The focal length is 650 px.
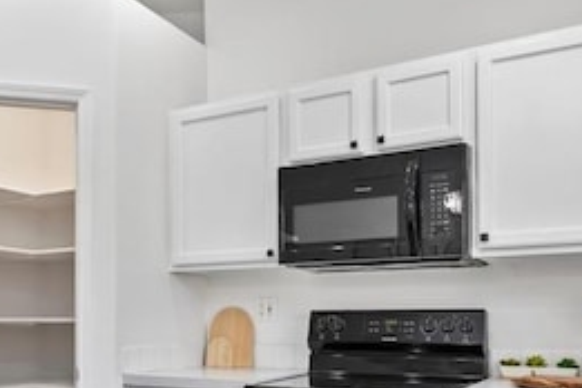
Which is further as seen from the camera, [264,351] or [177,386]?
[264,351]

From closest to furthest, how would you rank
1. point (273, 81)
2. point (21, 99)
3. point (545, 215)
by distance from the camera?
point (545, 215) → point (21, 99) → point (273, 81)

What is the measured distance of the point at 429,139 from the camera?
2426 mm

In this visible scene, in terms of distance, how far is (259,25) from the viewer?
318 cm

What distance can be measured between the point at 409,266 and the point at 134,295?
1.14 m

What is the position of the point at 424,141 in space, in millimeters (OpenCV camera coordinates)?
(480, -173, 2434)

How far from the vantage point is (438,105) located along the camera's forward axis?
8.02ft

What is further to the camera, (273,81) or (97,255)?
(273,81)

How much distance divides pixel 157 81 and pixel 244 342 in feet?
4.05

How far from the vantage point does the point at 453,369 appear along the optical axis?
8.05 ft

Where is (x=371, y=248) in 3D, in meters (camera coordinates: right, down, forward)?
(0.30, 0.21, 2.42)

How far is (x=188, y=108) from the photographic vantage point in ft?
9.81

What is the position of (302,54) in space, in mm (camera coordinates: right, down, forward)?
(44, -609, 3101)

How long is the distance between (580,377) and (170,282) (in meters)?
1.71

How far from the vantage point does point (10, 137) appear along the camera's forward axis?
3.59 m

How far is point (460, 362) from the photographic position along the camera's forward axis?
8.05 ft

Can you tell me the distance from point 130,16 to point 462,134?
1.47m

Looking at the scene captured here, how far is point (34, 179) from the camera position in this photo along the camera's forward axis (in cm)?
360

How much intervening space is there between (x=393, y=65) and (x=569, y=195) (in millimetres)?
877

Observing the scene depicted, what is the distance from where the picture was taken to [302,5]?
3.14 metres

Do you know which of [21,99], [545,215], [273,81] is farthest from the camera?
[273,81]

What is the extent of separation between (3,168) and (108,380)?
5.29ft
